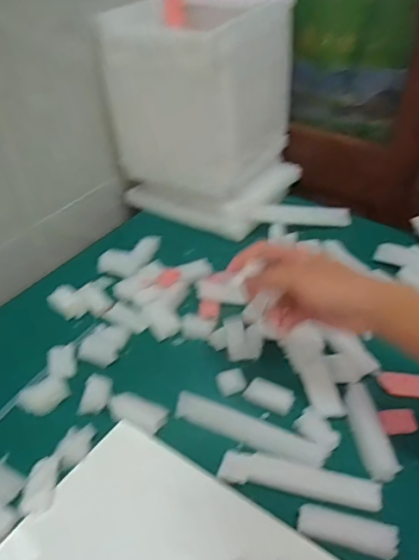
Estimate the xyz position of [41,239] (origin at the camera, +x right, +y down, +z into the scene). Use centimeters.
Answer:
(-25.5, -6.1, 74.1)

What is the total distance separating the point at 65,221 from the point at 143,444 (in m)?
0.41

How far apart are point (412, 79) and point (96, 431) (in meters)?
0.66

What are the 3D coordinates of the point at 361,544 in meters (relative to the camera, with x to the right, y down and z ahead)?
(0.132, 0.229, 0.405)

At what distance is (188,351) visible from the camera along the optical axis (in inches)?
23.50

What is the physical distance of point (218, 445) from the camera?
49.1 centimetres

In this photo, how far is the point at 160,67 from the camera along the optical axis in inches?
26.62

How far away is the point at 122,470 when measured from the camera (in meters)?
0.47

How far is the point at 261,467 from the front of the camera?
1.542 ft

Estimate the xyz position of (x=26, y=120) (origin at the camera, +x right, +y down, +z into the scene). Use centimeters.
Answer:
(-25.1, -21.8, 67.6)

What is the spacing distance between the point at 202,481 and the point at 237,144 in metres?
0.47

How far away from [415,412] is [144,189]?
0.54 m

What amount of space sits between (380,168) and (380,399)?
1.386ft

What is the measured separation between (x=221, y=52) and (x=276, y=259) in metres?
0.34

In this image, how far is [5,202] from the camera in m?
0.68

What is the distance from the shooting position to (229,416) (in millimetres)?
511

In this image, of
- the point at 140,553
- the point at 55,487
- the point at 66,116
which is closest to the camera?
the point at 140,553

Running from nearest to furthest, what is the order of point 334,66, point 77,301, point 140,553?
point 140,553, point 77,301, point 334,66

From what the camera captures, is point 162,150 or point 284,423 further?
point 162,150

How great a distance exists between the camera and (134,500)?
17.68 inches

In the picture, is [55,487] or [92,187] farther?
[92,187]

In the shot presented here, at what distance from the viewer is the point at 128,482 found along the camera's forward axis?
0.46 m

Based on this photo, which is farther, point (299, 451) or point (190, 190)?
point (190, 190)
